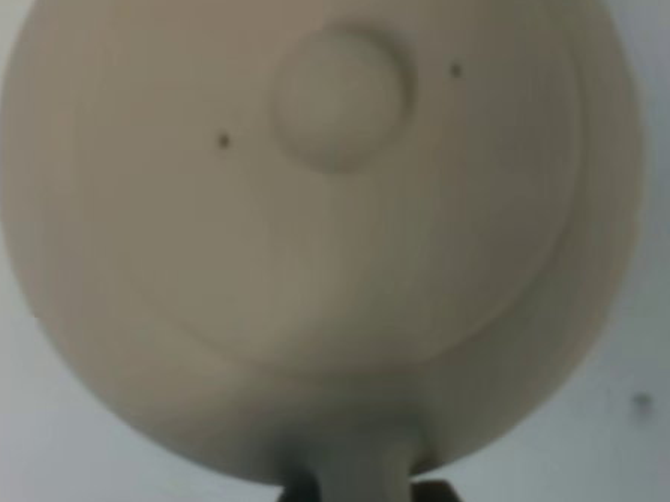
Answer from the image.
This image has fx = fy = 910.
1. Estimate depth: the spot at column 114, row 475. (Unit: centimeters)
23.9 cm.
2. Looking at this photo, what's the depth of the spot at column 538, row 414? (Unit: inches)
10.8 in.
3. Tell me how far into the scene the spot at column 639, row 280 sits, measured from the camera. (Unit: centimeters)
27.8 cm.
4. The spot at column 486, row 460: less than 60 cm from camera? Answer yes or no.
Yes.
